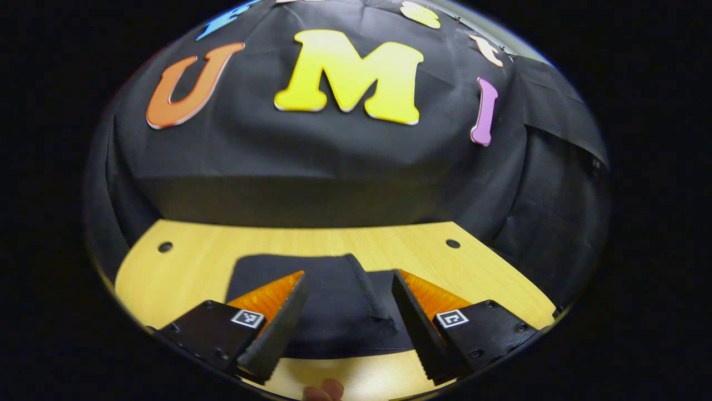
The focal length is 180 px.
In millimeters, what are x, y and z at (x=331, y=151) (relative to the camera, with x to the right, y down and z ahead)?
(-51, -127, 361)

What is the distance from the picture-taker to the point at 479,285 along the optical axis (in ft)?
1.092

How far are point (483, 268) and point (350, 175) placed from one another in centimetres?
48.9

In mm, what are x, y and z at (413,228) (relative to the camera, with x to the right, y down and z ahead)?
(194, 90, 569)

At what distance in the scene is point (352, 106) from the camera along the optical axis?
32.6 cm

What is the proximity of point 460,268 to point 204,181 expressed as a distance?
27.60 inches

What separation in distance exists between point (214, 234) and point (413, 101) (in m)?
0.644

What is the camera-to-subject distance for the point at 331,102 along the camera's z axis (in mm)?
312

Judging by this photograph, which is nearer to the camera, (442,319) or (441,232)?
(442,319)

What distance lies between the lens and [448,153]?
46.3cm

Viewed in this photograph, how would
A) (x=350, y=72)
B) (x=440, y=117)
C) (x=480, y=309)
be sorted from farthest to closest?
(x=440, y=117) > (x=350, y=72) > (x=480, y=309)

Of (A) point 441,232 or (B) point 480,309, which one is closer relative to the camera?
(B) point 480,309

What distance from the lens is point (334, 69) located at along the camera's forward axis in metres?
0.270

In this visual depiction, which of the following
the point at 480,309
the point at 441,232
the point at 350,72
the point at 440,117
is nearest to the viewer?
the point at 480,309

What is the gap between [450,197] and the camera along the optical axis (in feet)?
1.853

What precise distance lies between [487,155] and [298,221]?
2.317 ft

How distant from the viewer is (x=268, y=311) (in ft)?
0.254

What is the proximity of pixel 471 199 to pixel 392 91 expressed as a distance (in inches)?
21.73

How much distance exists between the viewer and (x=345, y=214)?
1.548 feet

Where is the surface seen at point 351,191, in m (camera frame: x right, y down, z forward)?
(-0.009, -0.035, 0.431)

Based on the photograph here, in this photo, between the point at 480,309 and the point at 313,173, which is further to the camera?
the point at 313,173

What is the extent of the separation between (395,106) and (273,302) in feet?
1.460

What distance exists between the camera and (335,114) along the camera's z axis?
0.326 m
